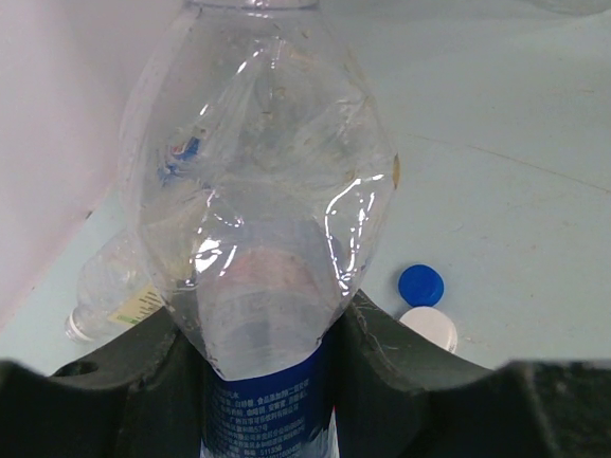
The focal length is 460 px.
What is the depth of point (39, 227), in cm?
64.7
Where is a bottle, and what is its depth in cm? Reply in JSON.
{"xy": [233, 243], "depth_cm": 8.7}
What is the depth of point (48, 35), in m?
0.550
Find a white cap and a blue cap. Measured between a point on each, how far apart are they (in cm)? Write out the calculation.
White cap: pixel (423, 318), depth ≈ 30.9 cm
Blue cap: pixel (419, 284), depth ≈ 32.3 cm
Difference in the image plane ≈ 2.2 cm
Depth difference = 32.3 - 30.9 = 1.4 cm
Distance = sqrt(difference in the image plane^2 + depth difference^2) = sqrt(2.2^2 + 1.4^2) = 2.6 cm
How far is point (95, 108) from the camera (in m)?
0.618
